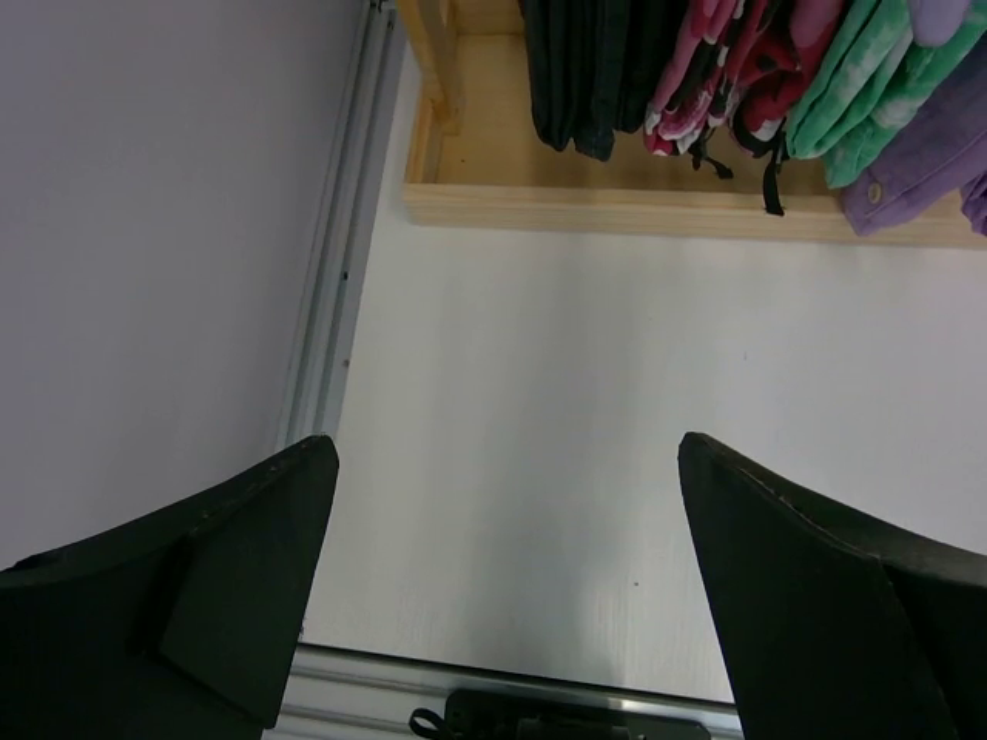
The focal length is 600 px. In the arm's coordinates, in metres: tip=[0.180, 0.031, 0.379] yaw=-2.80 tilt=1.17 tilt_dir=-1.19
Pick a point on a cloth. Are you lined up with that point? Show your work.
Cloth: pixel (927, 65)
Going straight down, the gripper lands at: (556, 521)
Error right in the image ≈ 0.195 m
Error up in the image ≈ 0.202 m
Image right, in the arm's axes = (cos(yaw), sin(yaw)) = (cos(-2.80), sin(-2.80)) = (-0.942, -0.335)
Image up, in the arm's axes = (-sin(yaw), cos(yaw)) = (0.335, -0.942)
Move = error right × image right + error up × image up = 0.195 × (-0.942, -0.335) + 0.202 × (0.335, -0.942) = (-0.116, -0.256) m
New position = tip + move = (0.180, 0.031) + (-0.116, -0.256) = (0.064, -0.225) m
Distance to move = √((-0.116)² + (-0.256)²) = 0.281 m
Lined up (within 0.02 m)? 0.281 ≥ 0.02, so no
